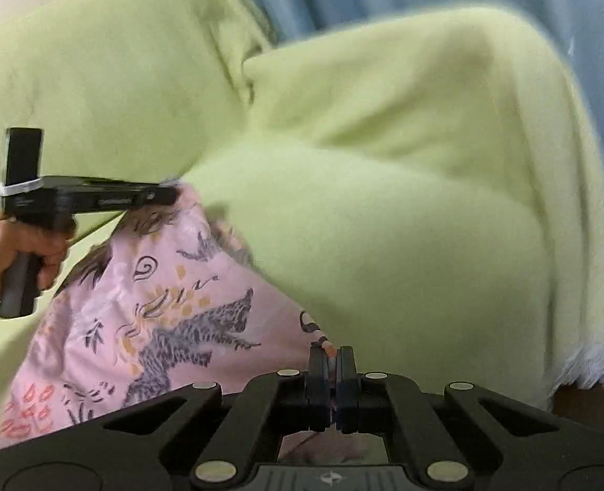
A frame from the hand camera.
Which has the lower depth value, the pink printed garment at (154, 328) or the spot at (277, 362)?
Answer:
the spot at (277, 362)
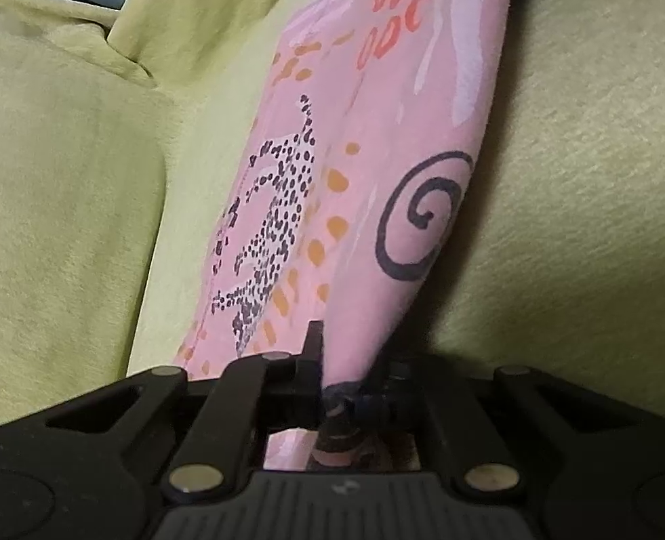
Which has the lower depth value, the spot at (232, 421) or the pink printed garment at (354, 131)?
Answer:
the spot at (232, 421)
